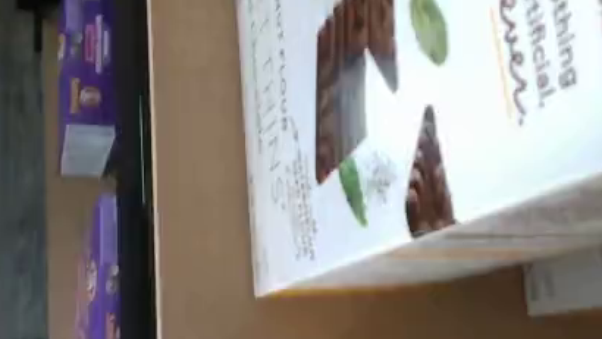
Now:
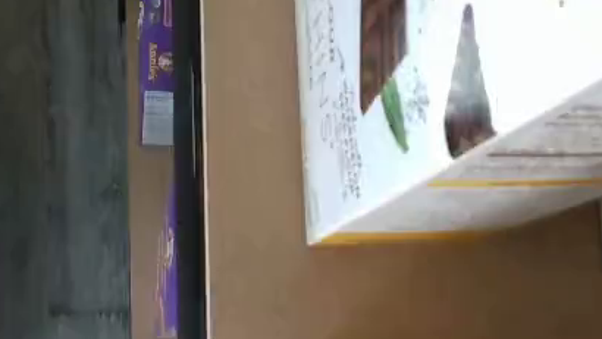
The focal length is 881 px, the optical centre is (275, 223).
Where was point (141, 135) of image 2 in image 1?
[60, 166]
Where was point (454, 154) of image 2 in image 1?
[414, 234]
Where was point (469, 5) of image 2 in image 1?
[430, 106]
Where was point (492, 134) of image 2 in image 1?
[452, 222]
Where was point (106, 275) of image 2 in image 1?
[22, 306]
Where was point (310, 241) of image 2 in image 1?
[259, 293]
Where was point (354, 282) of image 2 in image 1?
[300, 332]
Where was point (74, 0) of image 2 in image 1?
out of view
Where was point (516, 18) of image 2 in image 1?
[477, 126]
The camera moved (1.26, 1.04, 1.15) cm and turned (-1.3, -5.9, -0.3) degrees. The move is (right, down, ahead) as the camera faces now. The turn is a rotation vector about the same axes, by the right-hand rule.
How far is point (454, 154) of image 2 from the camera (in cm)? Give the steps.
In image 1: (414, 234)
Lens distortion: small
Without the rotation = (414, 234) rotated by (1.3, 5.9, 0.3) degrees = (509, 215)
Parallax in y = 215 − 154 = 61 px
Pixels from centre = 215 − 223 = -8 px
Depth = (focal length × move down − pixels from centre × move ahead) / parallax = (881 × 1.04 − (-8) × 1.15) / 61 = (916.24 − (-9.2)) / 61 = 925.44 / 61 = 15.2 cm
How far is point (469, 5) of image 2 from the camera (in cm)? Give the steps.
In image 1: (430, 106)
Lens distortion: small
Without the rotation = (430, 106) rotated by (1.3, 5.9, 0.3) degrees = (527, 84)
Parallax in y = 84 − 5 = 79 px
Pixels from centre = 84 − 223 = -139 px
Depth = (focal length × move down − pixels from centre × move ahead) / parallax = (881 × 1.04 − (-139) × 1.15) / 79 = (916.24 − (-159.85)) / 79 = 1076.09 / 79 = 13.6 cm
